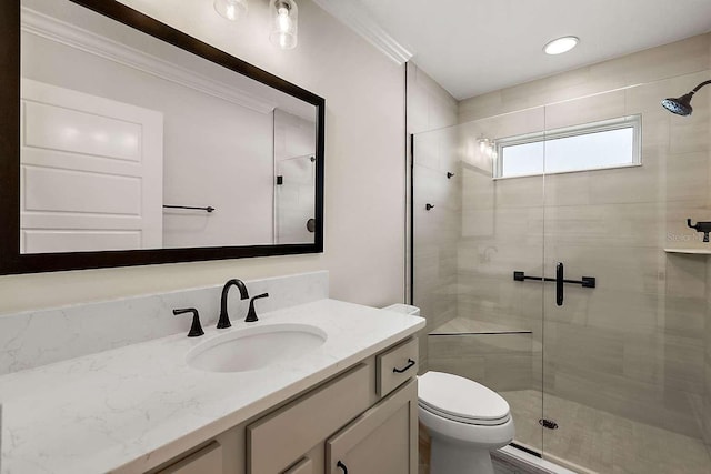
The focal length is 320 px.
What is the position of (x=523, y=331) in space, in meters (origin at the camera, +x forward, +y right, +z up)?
(2.21, 1.17, -0.65)

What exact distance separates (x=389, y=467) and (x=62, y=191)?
1.26m

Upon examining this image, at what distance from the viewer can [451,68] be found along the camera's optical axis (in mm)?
2316

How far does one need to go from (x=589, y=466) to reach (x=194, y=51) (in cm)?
259

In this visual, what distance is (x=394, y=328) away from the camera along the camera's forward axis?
1082 mm

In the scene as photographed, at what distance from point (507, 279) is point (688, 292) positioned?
92 cm

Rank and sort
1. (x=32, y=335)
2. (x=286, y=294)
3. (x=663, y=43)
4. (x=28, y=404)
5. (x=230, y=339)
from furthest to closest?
(x=663, y=43) → (x=286, y=294) → (x=230, y=339) → (x=32, y=335) → (x=28, y=404)

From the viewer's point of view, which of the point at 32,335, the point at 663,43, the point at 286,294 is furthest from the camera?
the point at 663,43

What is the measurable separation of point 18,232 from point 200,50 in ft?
2.53

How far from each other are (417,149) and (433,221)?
1.75 feet

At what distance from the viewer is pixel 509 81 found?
98.1 inches

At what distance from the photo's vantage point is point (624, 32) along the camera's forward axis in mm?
1881

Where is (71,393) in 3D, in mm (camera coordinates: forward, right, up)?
(663, -591, -326)

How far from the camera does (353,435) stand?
875 mm

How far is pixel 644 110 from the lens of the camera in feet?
5.98

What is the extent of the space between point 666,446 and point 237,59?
2860 mm

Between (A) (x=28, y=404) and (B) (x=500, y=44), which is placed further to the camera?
(B) (x=500, y=44)

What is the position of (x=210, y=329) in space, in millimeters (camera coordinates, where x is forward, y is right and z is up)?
(1084, -494, -314)

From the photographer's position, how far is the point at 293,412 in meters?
0.72

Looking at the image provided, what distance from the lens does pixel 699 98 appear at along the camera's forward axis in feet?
5.51

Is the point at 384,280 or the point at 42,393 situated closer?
the point at 42,393

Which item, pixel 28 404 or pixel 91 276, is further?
pixel 91 276

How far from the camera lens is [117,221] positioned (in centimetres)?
93
